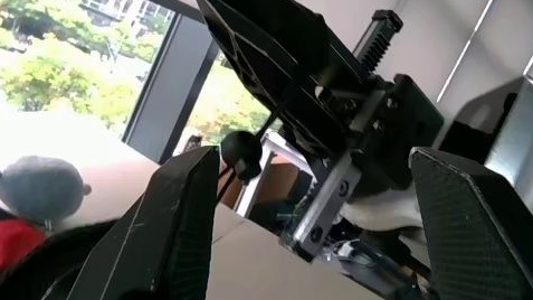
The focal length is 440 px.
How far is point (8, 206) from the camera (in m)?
0.410
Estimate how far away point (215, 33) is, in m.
0.143
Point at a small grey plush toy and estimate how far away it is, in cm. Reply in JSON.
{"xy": [44, 189], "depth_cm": 41.9}
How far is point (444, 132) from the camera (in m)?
0.145
